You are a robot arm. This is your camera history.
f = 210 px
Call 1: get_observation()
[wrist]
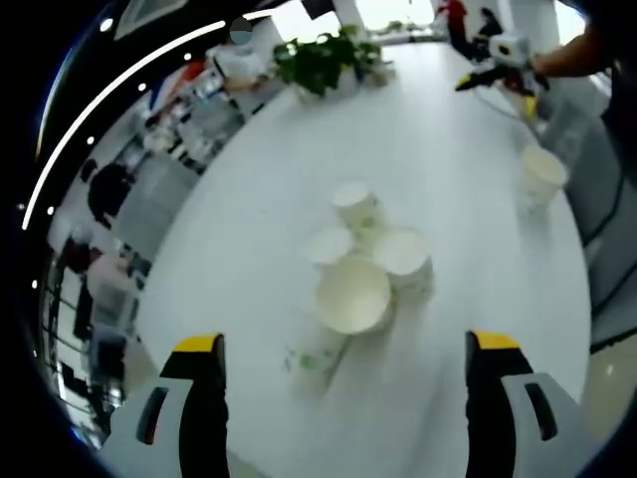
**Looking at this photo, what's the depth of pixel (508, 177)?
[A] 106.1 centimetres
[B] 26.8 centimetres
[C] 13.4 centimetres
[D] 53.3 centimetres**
B

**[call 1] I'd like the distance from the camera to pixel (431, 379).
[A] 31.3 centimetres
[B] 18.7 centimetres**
B

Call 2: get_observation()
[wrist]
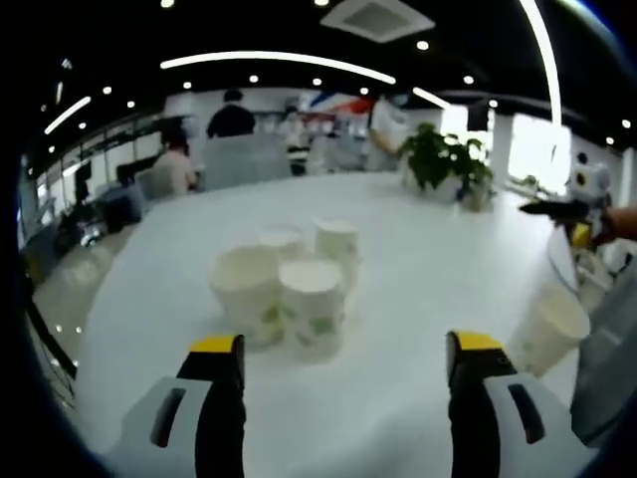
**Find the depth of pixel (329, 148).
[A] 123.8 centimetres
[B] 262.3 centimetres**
B

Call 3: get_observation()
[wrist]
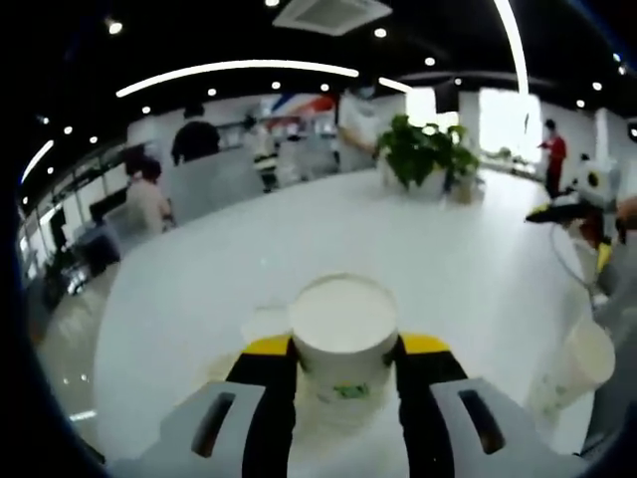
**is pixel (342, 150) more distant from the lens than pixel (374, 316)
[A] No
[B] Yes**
B

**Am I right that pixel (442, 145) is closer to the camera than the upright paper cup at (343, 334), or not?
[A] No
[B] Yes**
A

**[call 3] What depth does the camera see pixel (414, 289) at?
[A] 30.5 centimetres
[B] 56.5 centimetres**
A

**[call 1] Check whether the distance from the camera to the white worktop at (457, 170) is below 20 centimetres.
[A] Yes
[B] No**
B

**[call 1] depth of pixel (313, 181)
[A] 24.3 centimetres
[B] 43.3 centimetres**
B

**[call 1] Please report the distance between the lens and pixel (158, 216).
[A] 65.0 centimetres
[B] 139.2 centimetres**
A

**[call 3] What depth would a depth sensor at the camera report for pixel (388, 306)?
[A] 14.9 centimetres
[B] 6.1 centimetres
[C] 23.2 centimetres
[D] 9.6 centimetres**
D

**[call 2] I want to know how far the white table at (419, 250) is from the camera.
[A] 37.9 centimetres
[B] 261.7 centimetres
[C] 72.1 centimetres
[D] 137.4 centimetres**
A

